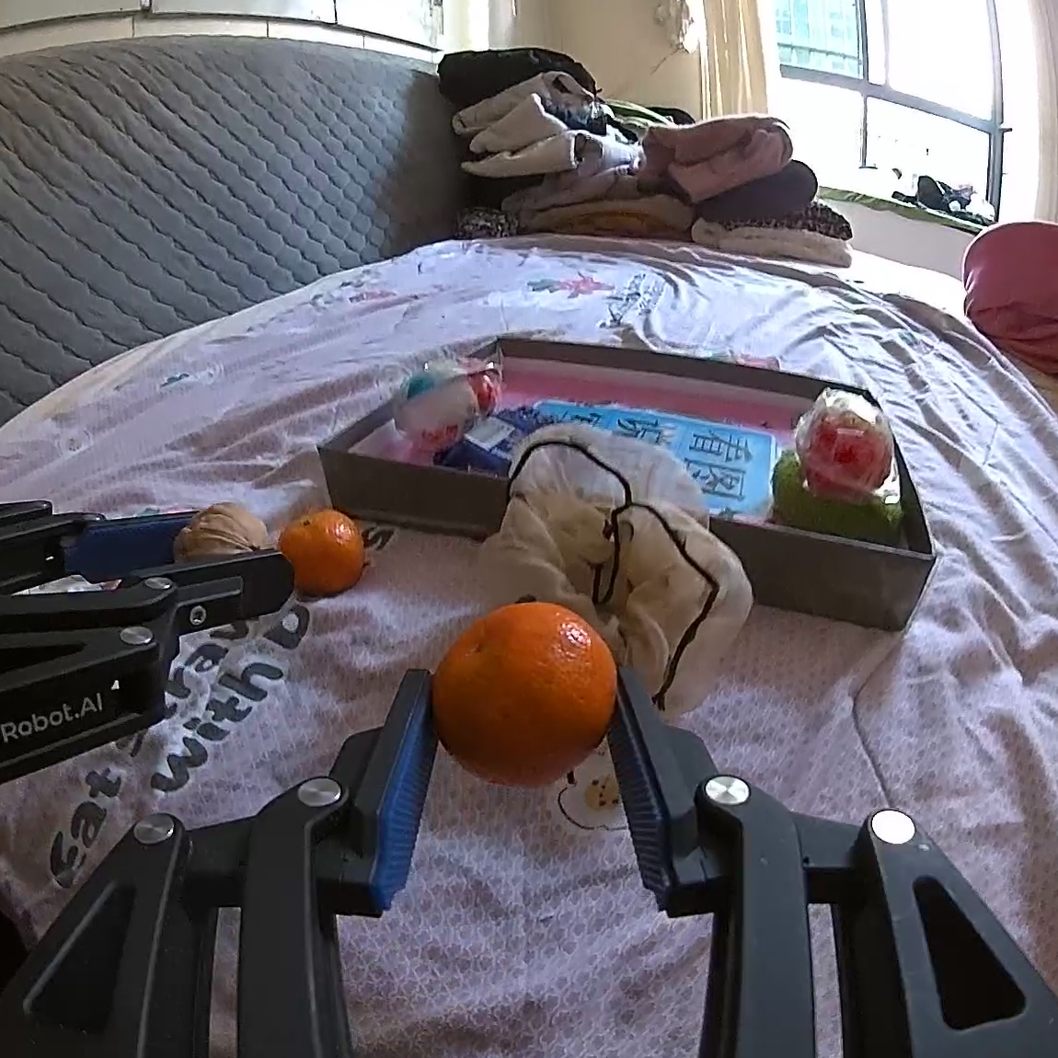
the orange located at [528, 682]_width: 3.6 cm
